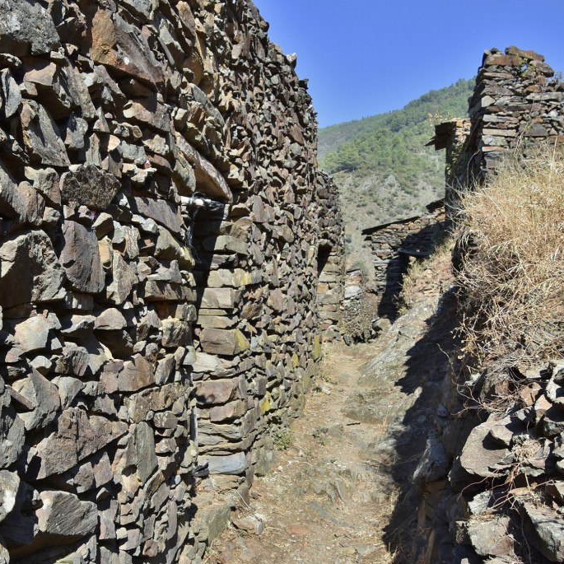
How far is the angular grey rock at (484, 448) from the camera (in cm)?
297.7
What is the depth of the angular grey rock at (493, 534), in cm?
250.2
